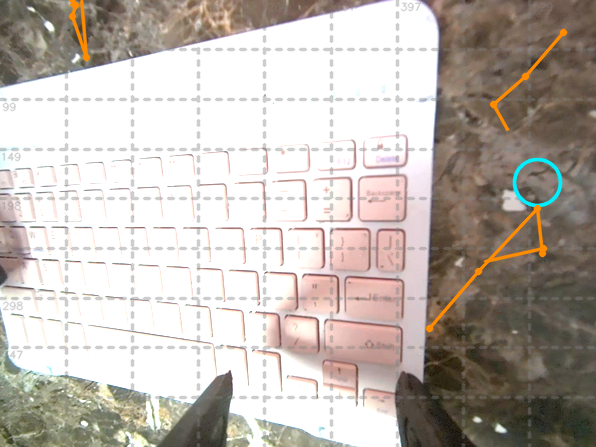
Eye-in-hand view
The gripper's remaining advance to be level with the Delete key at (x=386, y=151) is 28 mm.
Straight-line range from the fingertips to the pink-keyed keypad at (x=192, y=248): 73 mm.
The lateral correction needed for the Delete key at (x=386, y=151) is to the right.
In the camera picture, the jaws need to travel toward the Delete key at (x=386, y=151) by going up.
